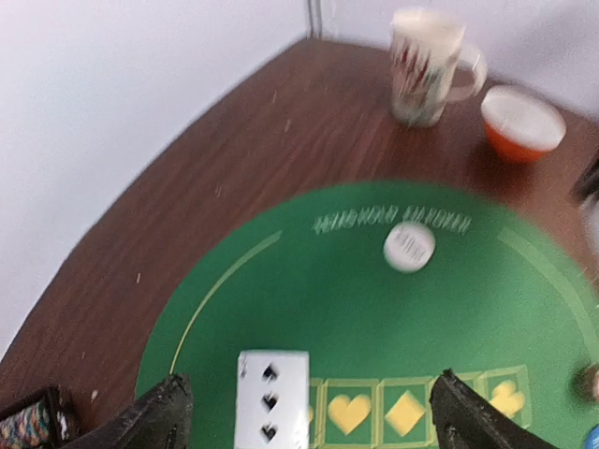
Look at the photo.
[request] please estimate depth for the spot at pixel (x=226, y=160)
I need it in centimetres. Return JSON.
[reply] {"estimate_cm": 39}
[request] Tell me: the spot at pixel (x=351, y=44) or the spot at pixel (x=142, y=81), which is nearer the camera? Return JSON.
[reply] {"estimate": "spot at pixel (x=142, y=81)"}
[request] The spot at pixel (x=152, y=436) or the spot at pixel (x=383, y=205), farther from camera? Return JSON.
[reply] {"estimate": "spot at pixel (x=383, y=205)"}
[request] How much distance lies between the spot at pixel (x=152, y=436) and the spot at pixel (x=383, y=205), point to point, in centimetres? Return JSON.
[reply] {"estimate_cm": 30}
[request] Verify: the spot at pixel (x=554, y=210) has smaller depth from the camera than the spot at pixel (x=348, y=362). Return JSON.
[reply] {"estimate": false}
[request] How far does the spot at pixel (x=351, y=44) sit from the spot at pixel (x=142, y=81), in centimetres? Return JSON.
[reply] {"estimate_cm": 40}
